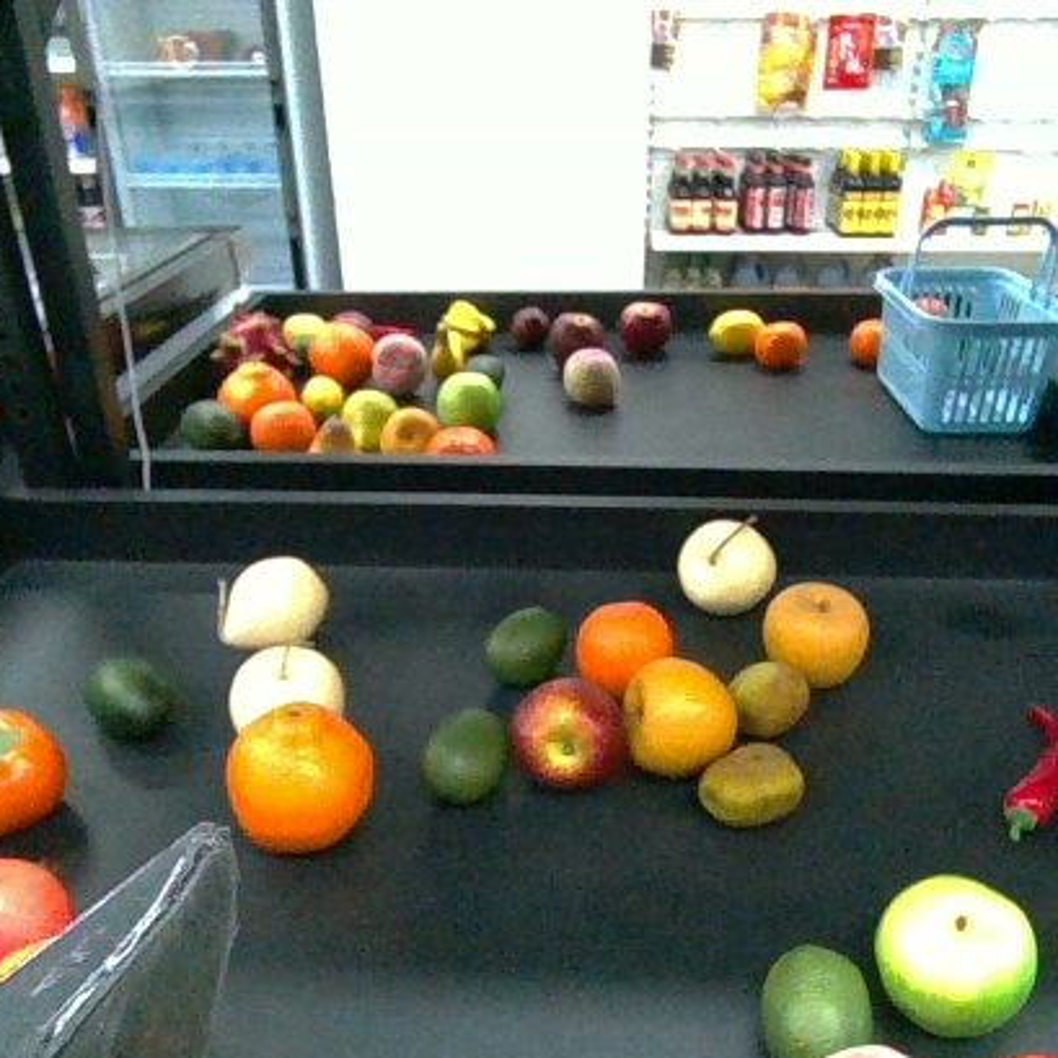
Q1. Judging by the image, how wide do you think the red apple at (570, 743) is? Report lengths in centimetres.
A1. Probably around 8.0 cm.

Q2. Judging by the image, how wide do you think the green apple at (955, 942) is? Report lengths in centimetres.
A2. Probably around 8.1 cm.

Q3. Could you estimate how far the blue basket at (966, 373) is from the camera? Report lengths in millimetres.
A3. Looks like 1412 mm.

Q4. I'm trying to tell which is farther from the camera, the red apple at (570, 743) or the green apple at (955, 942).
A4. I think the red apple.

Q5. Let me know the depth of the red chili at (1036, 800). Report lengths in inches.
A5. The red chili at (1036, 800) sits about 27.7 in away.

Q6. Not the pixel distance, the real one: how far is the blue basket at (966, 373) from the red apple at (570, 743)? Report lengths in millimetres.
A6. About 989 mm.

